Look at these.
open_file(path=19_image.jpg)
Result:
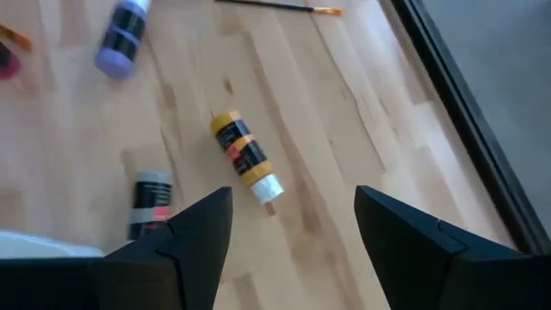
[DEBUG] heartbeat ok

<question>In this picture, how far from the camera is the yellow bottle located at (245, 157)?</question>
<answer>around 27.4cm</answer>
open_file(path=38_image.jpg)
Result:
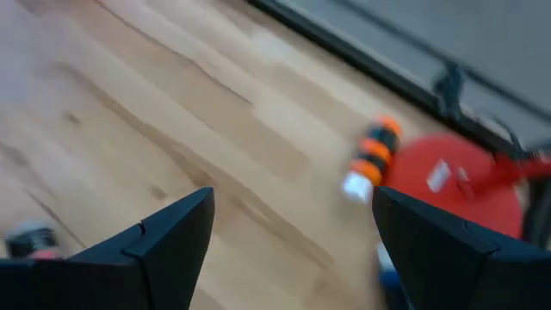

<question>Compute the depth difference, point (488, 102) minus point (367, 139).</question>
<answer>around 7.0cm</answer>
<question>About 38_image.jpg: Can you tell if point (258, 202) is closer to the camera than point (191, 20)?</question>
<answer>yes</answer>
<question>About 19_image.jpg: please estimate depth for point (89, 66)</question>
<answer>around 29.9cm</answer>
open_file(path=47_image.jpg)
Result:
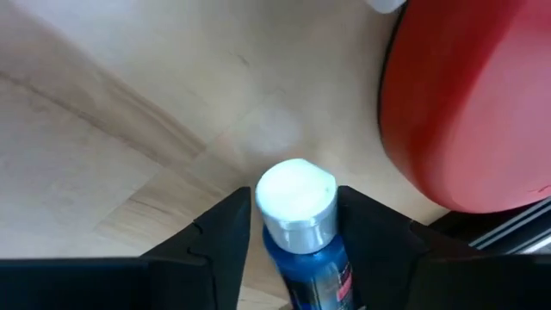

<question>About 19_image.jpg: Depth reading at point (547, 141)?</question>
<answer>around 153.8cm</answer>
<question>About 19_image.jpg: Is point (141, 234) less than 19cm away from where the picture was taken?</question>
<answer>no</answer>
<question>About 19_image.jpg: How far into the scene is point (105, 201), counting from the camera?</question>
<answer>around 26.7cm</answer>
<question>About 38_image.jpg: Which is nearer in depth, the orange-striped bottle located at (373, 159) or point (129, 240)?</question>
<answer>point (129, 240)</answer>
